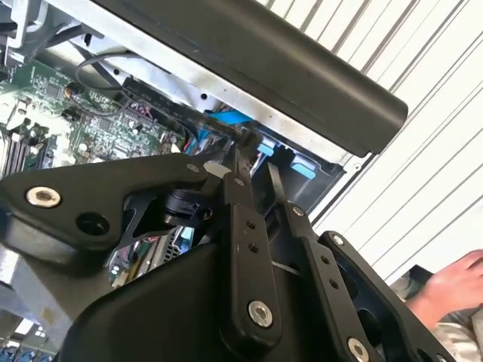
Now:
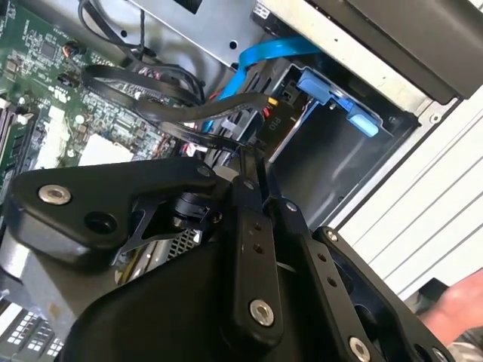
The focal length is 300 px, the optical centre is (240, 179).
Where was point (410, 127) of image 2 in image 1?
[340, 172]
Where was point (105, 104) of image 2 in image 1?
[104, 133]
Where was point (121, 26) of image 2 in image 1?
[114, 66]
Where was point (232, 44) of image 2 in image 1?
[203, 95]
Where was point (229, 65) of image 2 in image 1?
[202, 111]
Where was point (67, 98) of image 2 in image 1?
[71, 129]
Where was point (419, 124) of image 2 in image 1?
[345, 172]
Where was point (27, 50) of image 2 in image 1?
[34, 91]
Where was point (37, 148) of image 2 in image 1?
hidden
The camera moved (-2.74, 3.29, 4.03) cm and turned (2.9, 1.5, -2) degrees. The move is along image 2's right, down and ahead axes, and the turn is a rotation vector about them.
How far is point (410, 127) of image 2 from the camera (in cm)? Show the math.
Match in image 1: (340, 172)
Lens distortion: small
With the camera's turn undone = (340, 172) rotated by (-2.9, -1.5, 2) degrees = (331, 191)
Disparity in x = 331 - 410 = -79 px
Pixels from centre = 331 - 240 = 91 px
Depth = (focal length * move right - pixels from centre * move ahead) / disparity = (300 * (-2.74) - 91 * 4.03) / (-79) = (-822 - 366.73) / (-79) = -1188.73 / (-79) = 15.0 cm
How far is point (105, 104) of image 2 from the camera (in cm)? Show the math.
Match in image 1: (104, 133)
Lens distortion: small
With the camera's turn undone = (104, 133) rotated by (-2.9, -1.5, 2) degrees = (97, 143)
Disparity in y = 143 - 104 = 39 px
Pixels from centre = 143 - 179 = -36 px
Depth = (focal length * move down - pixels from centre * move ahead) / disparity = (300 * 3.29 - (-36) * 4.03) / 39 = (987 - (-145.08)) / 39 = 1132.08 / 39 = 29.0 cm
